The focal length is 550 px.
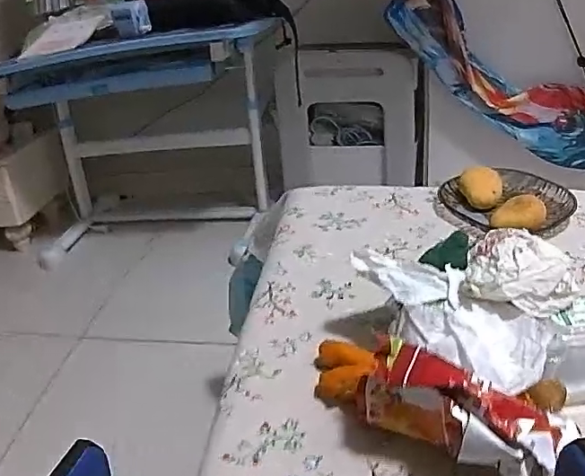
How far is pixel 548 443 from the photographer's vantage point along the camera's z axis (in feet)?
0.809

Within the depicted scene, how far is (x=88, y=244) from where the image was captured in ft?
5.125

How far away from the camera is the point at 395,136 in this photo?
4.592ft

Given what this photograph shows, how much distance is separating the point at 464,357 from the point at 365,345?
0.114m

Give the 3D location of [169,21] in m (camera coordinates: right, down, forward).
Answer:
(-0.270, -0.472, 1.119)

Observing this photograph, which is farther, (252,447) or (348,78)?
(348,78)

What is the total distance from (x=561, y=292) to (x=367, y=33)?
4.328ft

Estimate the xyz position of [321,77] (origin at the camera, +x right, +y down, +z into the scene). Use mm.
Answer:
(69, -402, 1348)

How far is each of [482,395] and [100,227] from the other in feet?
5.166

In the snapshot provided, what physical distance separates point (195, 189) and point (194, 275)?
1.549ft

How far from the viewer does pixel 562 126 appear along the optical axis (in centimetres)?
124.2

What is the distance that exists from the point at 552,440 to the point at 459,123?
1.198 m

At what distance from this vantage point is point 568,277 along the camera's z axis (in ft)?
1.074

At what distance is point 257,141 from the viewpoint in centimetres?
146.8

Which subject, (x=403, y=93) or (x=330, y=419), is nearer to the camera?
(x=330, y=419)

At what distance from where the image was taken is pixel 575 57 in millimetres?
1208

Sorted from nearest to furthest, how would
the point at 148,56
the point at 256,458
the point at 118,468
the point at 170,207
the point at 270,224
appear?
1. the point at 256,458
2. the point at 270,224
3. the point at 118,468
4. the point at 148,56
5. the point at 170,207

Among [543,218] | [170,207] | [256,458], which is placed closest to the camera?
[256,458]

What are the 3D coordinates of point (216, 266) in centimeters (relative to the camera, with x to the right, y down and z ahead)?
(-19.2, 7.0, 139.3)

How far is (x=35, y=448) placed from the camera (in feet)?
2.852

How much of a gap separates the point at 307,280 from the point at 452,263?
0.139 meters

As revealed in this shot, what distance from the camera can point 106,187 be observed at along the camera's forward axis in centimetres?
180.8

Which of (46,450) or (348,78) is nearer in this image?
(46,450)
